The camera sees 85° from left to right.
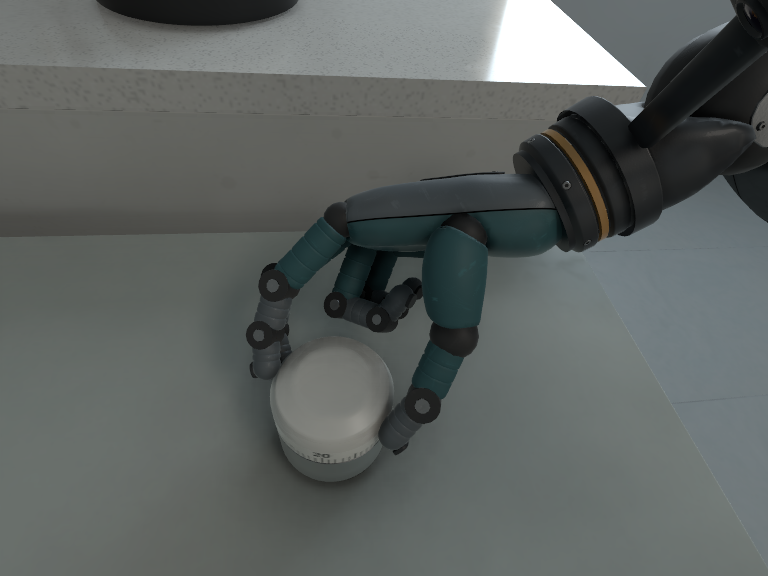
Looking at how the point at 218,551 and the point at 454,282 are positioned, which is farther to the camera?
the point at 218,551

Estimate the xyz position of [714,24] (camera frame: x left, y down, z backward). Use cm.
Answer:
(-135.2, -107.8, -170.5)

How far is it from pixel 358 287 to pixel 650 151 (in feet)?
0.492

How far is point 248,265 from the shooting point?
0.326 metres

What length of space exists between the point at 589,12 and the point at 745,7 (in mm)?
1943

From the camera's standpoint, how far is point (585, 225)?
17.7 cm

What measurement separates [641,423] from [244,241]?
0.317 metres

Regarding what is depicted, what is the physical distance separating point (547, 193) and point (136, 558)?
25.6 cm

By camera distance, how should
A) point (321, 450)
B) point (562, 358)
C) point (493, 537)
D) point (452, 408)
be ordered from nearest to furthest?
point (321, 450) < point (493, 537) < point (452, 408) < point (562, 358)

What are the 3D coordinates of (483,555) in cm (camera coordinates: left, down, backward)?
(-5.1, 13.8, -21.5)

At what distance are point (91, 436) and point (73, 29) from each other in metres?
0.300

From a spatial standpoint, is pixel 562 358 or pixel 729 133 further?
pixel 562 358

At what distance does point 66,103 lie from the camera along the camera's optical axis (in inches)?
11.70

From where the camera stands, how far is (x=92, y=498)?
21.6cm

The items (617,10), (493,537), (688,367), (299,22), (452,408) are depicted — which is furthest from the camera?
(617,10)

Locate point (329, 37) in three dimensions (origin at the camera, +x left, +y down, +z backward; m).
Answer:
(0.046, -0.211, -0.350)

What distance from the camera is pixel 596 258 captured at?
1.551 meters

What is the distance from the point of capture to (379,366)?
0.698 feet

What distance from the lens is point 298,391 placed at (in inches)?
7.77

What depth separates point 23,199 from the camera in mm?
352

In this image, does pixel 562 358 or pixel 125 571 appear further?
pixel 562 358

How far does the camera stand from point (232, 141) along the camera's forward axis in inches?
13.19

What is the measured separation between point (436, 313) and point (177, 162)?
0.276 m
